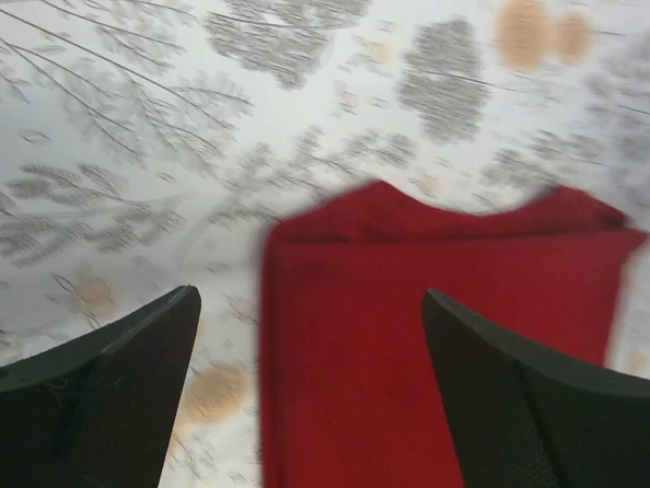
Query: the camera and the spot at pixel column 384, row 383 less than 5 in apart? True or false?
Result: False
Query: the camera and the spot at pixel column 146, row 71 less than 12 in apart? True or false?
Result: True
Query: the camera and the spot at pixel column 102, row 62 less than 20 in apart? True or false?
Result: True
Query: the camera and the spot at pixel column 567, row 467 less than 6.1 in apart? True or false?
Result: True
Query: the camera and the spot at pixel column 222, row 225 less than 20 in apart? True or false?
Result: True
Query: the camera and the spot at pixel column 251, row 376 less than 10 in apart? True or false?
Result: True
